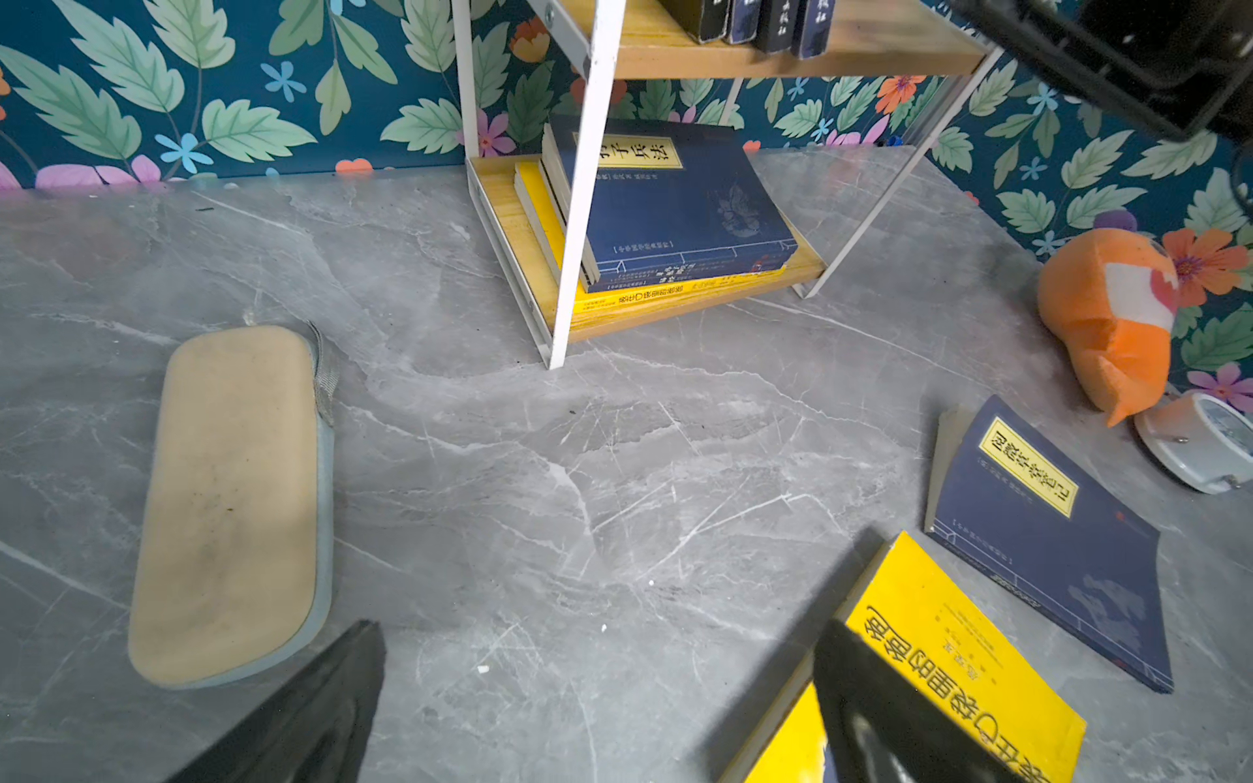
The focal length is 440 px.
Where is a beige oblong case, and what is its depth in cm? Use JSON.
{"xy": [232, 577], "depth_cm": 19.7}
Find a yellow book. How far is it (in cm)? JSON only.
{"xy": [907, 610], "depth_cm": 28.6}
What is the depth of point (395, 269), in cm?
36.1
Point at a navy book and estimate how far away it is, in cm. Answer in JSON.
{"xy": [1020, 512], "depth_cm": 35.4}
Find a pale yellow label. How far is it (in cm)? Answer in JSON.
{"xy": [1002, 444], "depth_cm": 36.6}
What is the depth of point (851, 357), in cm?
42.4
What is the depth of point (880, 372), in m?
0.42
